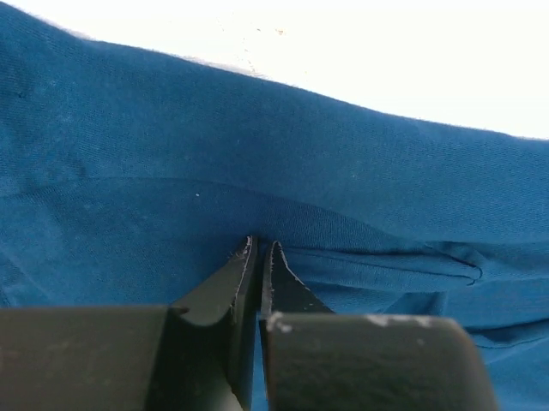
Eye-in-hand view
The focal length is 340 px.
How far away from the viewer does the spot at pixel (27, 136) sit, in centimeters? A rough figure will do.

Estimated at 12 centimeters.

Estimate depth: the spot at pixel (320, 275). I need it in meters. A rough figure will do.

I'd estimate 0.16 meters.

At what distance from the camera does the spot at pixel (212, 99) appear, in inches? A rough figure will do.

I'd estimate 5 inches.

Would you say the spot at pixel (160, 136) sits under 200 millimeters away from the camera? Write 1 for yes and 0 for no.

1

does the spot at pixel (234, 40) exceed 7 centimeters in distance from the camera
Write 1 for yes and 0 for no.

1

